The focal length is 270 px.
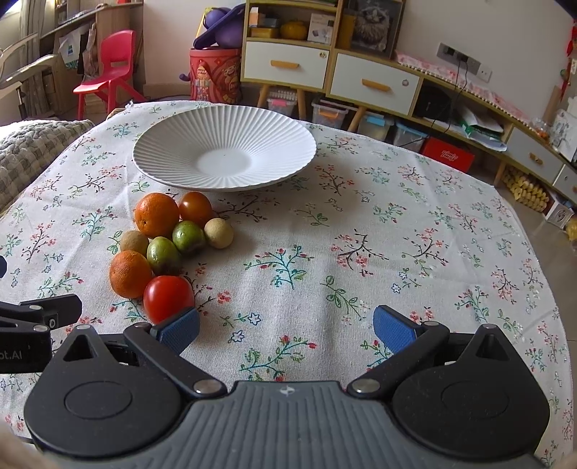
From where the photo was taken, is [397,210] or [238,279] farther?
[397,210]

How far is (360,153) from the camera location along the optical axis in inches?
15.20

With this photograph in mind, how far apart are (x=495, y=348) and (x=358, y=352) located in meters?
0.12

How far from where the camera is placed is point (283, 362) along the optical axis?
16.5 cm

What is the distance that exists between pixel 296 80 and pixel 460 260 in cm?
104.3

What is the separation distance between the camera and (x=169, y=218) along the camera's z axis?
0.687 ft

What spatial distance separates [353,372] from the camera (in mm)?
166

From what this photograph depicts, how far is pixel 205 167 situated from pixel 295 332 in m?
0.21

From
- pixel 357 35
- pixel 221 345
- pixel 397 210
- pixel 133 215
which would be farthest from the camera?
pixel 357 35

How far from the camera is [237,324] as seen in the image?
181mm

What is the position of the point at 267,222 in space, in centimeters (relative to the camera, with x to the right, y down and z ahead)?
(-1.7, -2.2, 25.0)

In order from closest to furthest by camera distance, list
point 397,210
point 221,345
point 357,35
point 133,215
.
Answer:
1. point 221,345
2. point 133,215
3. point 397,210
4. point 357,35

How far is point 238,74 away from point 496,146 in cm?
127.7

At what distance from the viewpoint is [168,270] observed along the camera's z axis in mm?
191

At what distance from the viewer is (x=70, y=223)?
0.22m

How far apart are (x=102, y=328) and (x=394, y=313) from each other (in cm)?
19.4

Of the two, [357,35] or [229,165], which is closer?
[229,165]

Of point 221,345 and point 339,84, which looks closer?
point 221,345

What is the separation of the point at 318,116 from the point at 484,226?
3.314 feet

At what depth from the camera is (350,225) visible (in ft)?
0.87

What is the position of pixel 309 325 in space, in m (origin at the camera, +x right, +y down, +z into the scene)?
(0.016, 0.057, 0.185)

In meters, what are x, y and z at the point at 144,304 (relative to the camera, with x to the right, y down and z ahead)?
(-0.096, 0.040, 0.161)

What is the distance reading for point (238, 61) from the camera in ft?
3.35
